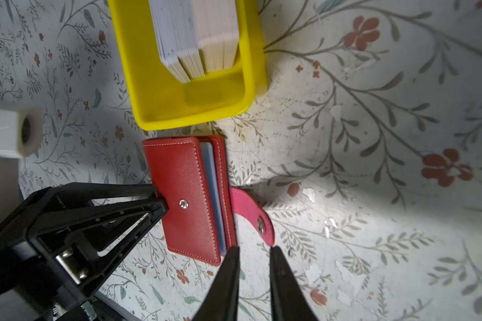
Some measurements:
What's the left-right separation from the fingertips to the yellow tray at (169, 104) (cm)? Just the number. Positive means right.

-6.8

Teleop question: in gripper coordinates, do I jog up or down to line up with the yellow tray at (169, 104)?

up

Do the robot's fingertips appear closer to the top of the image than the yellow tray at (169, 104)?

no

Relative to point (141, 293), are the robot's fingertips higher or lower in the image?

higher

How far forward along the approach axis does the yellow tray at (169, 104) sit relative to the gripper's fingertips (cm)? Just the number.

8.3

